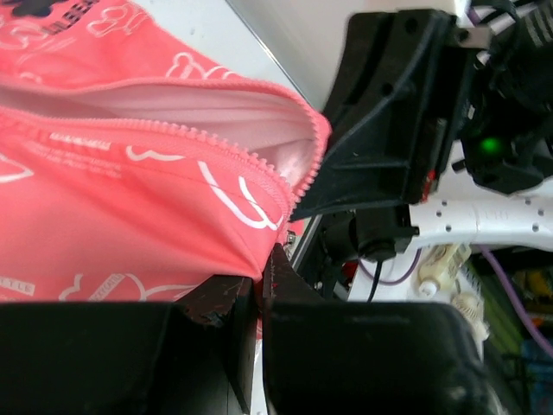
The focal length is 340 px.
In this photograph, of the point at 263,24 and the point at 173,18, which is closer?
the point at 173,18

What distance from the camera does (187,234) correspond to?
0.367 feet

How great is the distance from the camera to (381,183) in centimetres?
20.0

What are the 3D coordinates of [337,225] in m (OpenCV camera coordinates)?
(0.095, 0.023, 0.533)

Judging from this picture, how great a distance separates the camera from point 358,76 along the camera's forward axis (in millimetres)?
184

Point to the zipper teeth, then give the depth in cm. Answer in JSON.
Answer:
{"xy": [217, 143], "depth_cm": 12.0}

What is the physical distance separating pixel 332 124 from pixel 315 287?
0.364 m

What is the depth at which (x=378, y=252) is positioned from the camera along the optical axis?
450mm

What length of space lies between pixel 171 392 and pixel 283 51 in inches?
28.72

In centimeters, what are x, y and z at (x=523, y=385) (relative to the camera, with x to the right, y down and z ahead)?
(221.8, 156.8, 302.2)

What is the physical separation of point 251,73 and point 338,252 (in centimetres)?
33.0

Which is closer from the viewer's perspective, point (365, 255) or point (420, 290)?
point (365, 255)

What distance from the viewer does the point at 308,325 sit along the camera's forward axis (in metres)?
0.033

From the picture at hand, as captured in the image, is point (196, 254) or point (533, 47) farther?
point (533, 47)

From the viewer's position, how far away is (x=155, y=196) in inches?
4.74

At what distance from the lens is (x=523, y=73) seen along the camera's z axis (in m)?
0.208

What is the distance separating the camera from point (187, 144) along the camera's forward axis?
12.3cm

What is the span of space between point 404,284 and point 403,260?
49 mm
